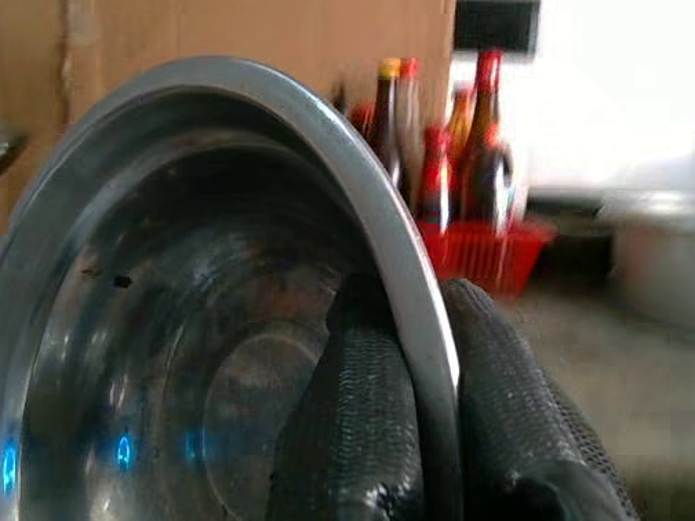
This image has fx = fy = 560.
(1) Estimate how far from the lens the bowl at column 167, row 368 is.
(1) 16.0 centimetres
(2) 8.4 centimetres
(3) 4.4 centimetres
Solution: 1
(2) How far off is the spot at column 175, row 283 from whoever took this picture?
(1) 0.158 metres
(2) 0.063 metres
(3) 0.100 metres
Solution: 1
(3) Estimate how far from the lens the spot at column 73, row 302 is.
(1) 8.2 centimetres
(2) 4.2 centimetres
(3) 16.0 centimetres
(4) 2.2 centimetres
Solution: 3
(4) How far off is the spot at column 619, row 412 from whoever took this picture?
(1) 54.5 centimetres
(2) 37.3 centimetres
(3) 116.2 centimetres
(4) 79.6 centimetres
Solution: 2
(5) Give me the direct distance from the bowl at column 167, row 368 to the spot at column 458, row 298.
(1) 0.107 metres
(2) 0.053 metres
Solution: 1
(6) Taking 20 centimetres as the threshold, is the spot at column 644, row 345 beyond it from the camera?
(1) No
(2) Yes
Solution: 2
